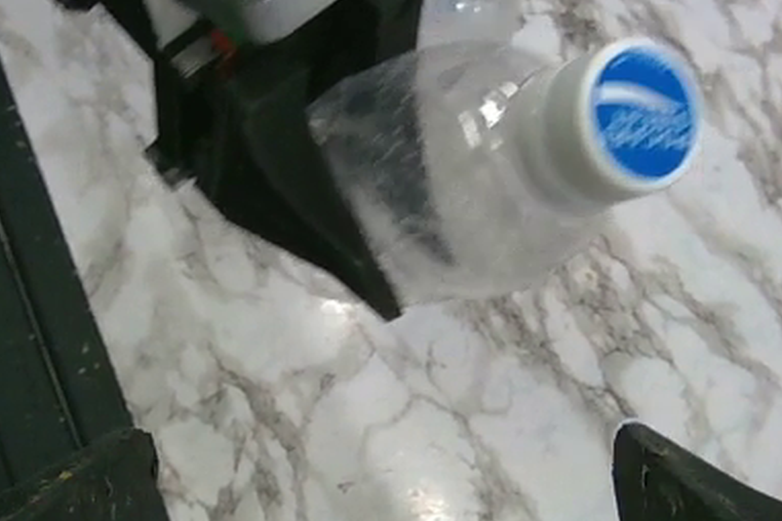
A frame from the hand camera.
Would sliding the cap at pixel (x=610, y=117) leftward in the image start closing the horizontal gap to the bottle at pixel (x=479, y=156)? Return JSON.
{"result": "yes"}
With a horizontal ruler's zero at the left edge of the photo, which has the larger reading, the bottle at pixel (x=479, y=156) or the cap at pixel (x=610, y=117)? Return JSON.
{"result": "the cap"}
